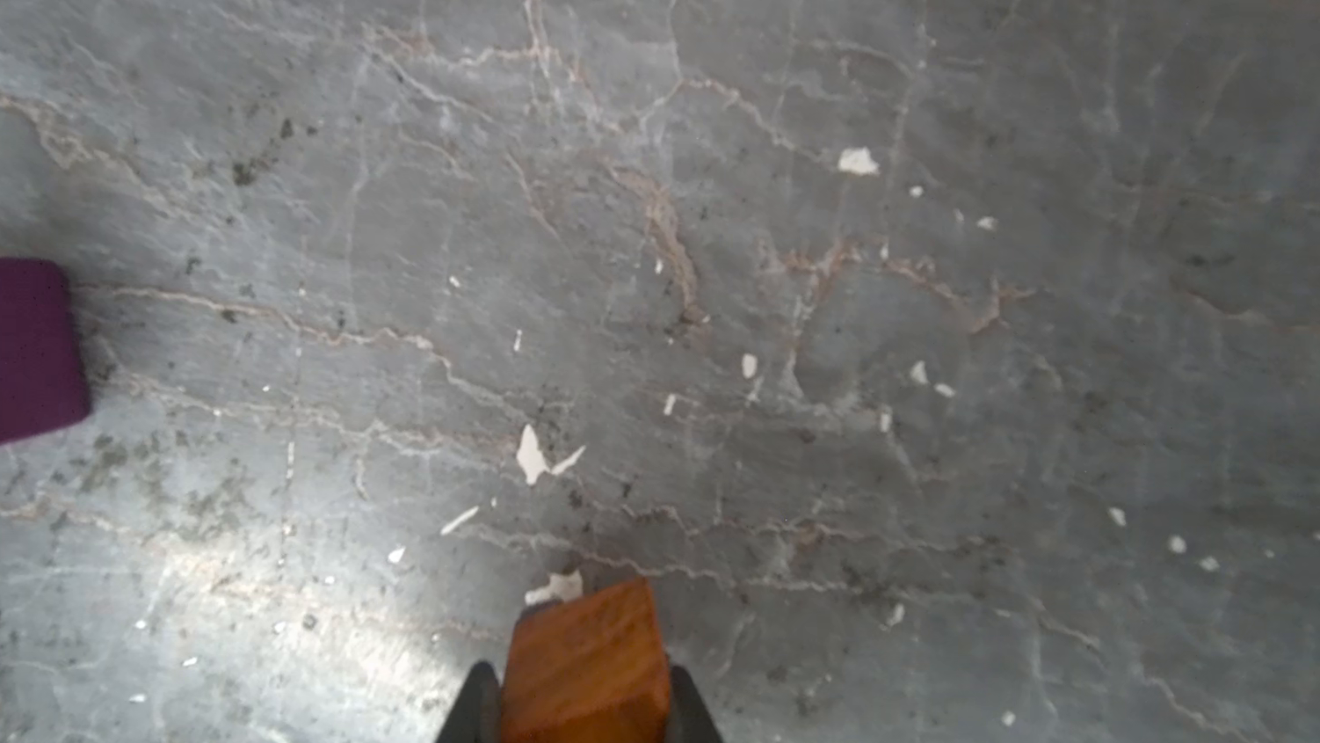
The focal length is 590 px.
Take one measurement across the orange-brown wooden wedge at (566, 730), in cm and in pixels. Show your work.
Actual size ≈ 2.2 cm
Edge pixels: (501, 730), (663, 730)
Apparent size = 663 − 501 = 162 px
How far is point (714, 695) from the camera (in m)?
0.112
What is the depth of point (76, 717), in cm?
10.8
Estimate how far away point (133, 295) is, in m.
0.101
